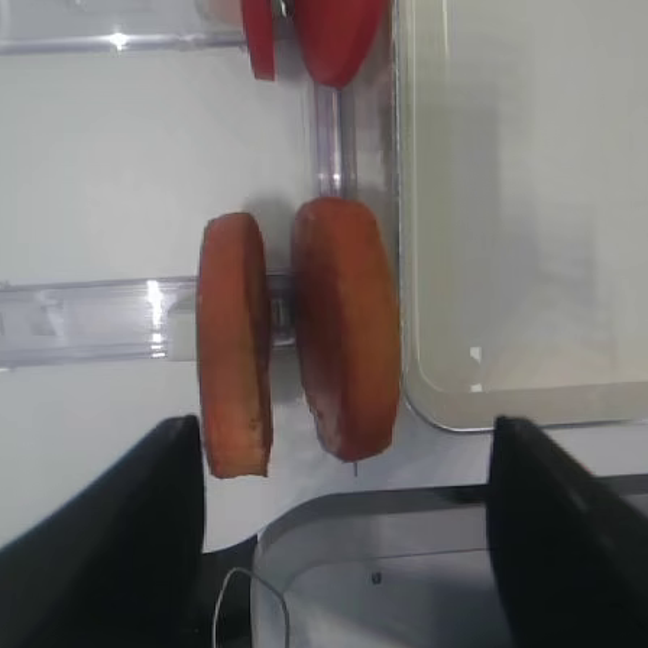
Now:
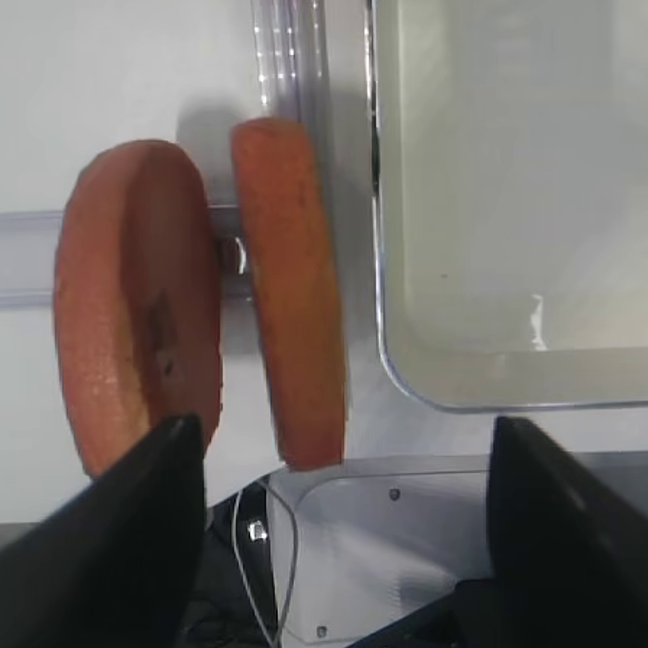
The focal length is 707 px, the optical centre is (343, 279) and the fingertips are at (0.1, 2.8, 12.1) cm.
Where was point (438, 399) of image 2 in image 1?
[445, 422]
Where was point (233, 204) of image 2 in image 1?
[282, 271]
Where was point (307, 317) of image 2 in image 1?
[377, 318]
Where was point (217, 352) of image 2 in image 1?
[268, 394]
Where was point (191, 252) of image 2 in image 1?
[264, 298]
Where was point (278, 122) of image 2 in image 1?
[338, 199]
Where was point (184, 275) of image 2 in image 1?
[264, 312]
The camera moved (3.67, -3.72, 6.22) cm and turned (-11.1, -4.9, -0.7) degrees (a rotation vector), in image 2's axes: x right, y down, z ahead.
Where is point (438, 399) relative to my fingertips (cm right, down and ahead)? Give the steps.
Same point in image 1: (445, 422)
Lens distortion: small
Corrected for the turn = (445, 422) rotated by (11.1, 4.9, 0.7) degrees = (504, 286)
Parallax in y = 286 - 399 = -113 px
Pixels from centre = 286 - 279 = 7 px
Depth = (focal length * move down - pixels from centre * move ahead) / parallax = (707 * (-3.72) - 7 * 6.22) / (-113) = (-2630.04 - 43.54) / (-113) = -2673.58 / (-113) = 23.7 cm
Right of the camera = (x - centre x) * depth / focal length = (438 - 343) * 23.7 / 707 = 3.2 cm
Down from the camera = (y - centre y) * depth / focal length = (399 - 279) * 23.7 / 707 = 4.0 cm
Offset = (right, down, depth) - fingertips = (3.2, 4.0, 23.7) - (0.1, 2.8, 12.1) = (3.1, 1.2, 11.6) cm
Between the fingers? no
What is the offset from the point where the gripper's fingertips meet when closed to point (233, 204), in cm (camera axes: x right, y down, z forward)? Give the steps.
Same point in image 1: (282, 271)
Lens distortion: small
Corrected for the turn = (282, 271) rotated by (11.1, 4.9, 0.7) degrees = (343, 132)
Parallax in x = 343 - 233 = 110 px
Pixels from centre = 343 - 343 = 0 px
Depth = (focal length * move right - pixels from centre * move ahead) / parallax = (707 * 3.67 - 0 * 6.22) / 110 = (2594.69 - 0) / 110 = 2594.69 / 110 = 23.6 cm
Right of the camera = (x - centre x) * depth / focal length = (233 - 343) * 23.6 / 707 = -3.7 cm
Down from the camera = (y - centre y) * depth / focal length = (204 - 279) * 23.6 / 707 = -2.5 cm
Offset = (right, down, depth) - fingertips = (-3.7, -2.5, 23.6) - (0.1, 2.8, 12.1) = (-3.8, -5.3, 11.5) cm
Between the fingers? no
